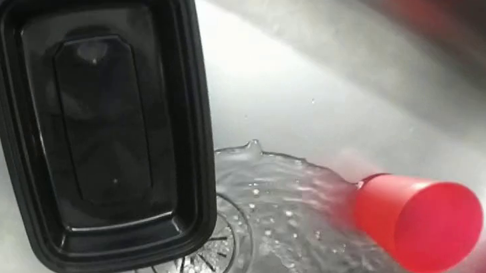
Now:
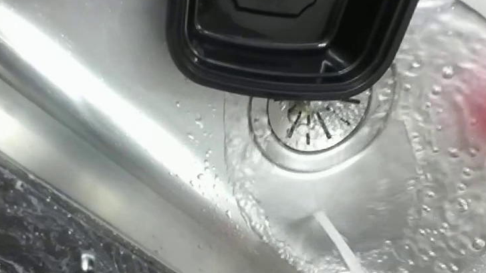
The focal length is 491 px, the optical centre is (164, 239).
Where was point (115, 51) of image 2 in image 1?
[10, 263]
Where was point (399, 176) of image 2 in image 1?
out of view
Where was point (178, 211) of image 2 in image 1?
out of view
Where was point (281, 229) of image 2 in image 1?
out of view
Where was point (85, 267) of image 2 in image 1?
out of view
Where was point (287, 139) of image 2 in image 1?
out of view
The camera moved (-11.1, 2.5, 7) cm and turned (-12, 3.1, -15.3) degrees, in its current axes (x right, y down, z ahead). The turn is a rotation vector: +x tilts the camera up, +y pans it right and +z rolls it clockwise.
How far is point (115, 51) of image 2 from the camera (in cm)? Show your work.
In image 1: (10, 263)
Lens distortion: small
Without the rotation = (10, 263) rotated by (12, -3.1, 15.3) degrees = (-10, 113)
Disparity in x = -10 − 115 = -125 px
Pixels from centre = -10 − 164 = -174 px
Depth = (focal length × move right − pixels from centre × move ahead) ÷ disparity = (491 × (-11.1) − (-174) × 7) ÷ (-125) = (-5450.1 − (-1218)) ÷ (-125) = -4232.1 ÷ (-125) = 33.9 cm
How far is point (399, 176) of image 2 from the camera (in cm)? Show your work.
In image 1: out of view, so can't triangulate
Estimated depth ≈ 41.8 cm
